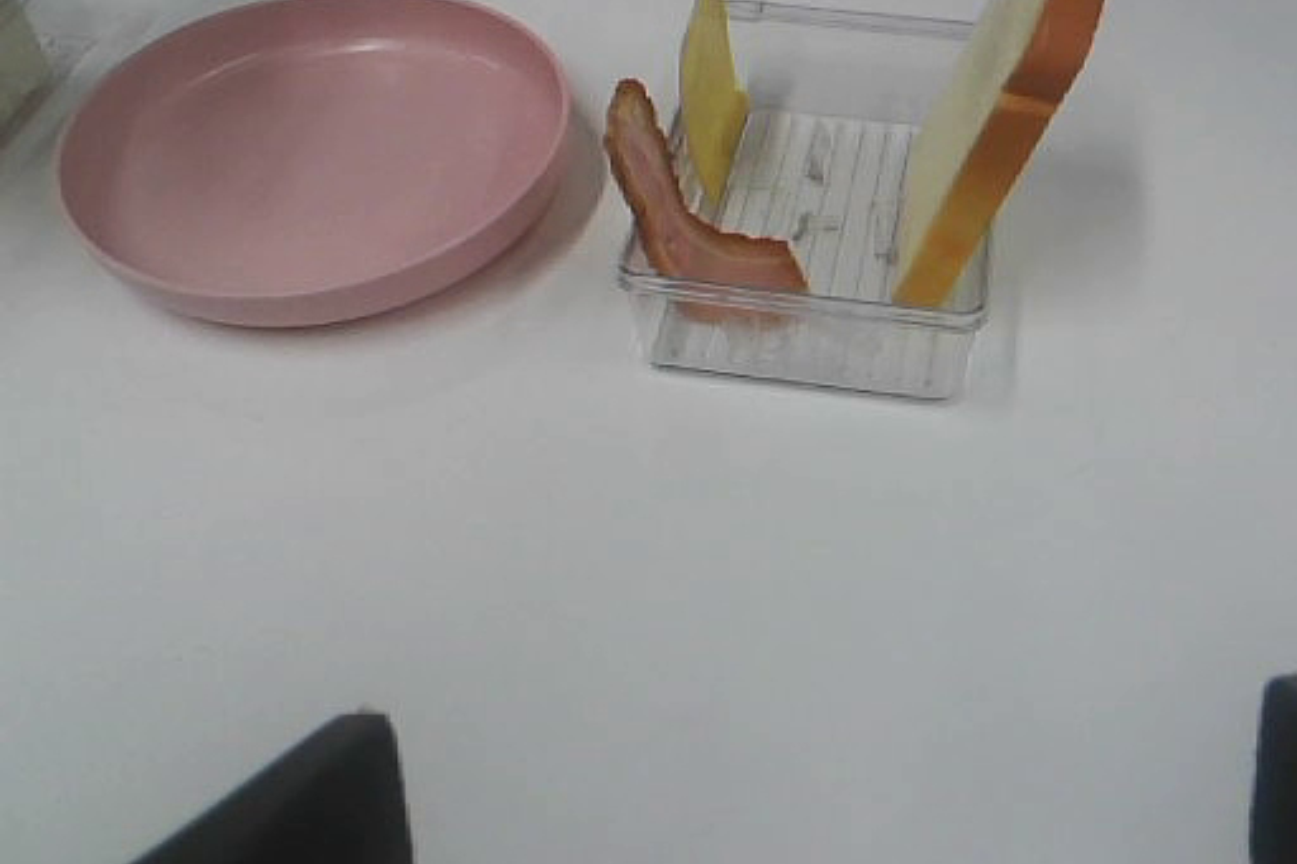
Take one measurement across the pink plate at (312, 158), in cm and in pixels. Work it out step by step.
Actual size ≈ 19.7 cm
Opposite edges: (61, 190), (566, 127)
Size in the image = √((566 - 61)² + (190 - 127)²) = 509 px
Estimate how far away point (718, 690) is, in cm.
39.4
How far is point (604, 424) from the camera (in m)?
0.46
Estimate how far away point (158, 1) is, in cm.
63.7
